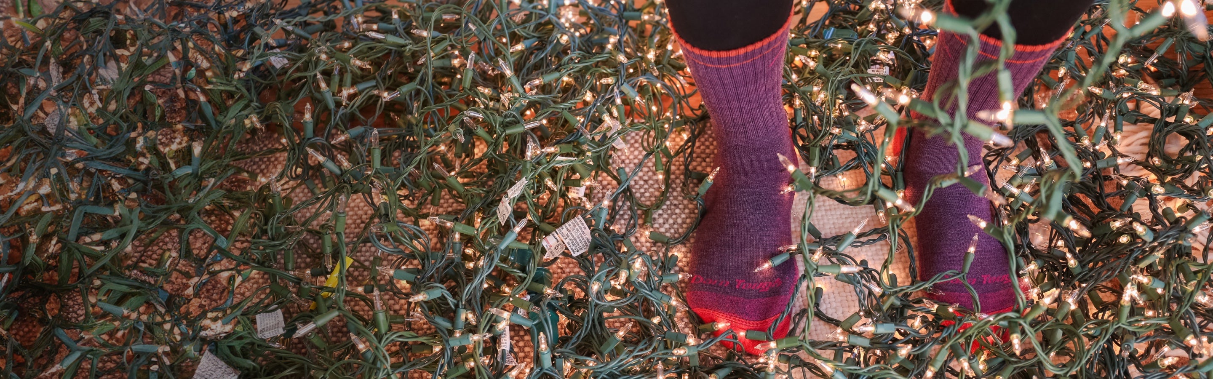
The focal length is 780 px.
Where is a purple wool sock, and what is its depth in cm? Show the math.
Location: (744, 190)
Edge pixels: (746, 46), (746, 350)
Span in the image = 350 - 46 = 304 px
Physical span ~ 27.9 cm
Distance from the camera = focal length * physical span / span in the image = 780 * 27.9 / 304 = 71.6 cm
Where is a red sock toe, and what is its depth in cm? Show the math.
Location: (743, 328)
Edge pixels: (692, 310), (786, 335)
Span in the image = sqrt((786 - 692)**2 + (335 - 310)**2) = 97 px
Physical span ~ 9.0 cm
Distance from the camera = focal length * physical span / span in the image = 780 * 9.0 / 97 = 72.4 cm
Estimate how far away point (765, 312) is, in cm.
71.6
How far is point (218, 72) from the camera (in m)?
0.775
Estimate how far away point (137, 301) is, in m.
0.696
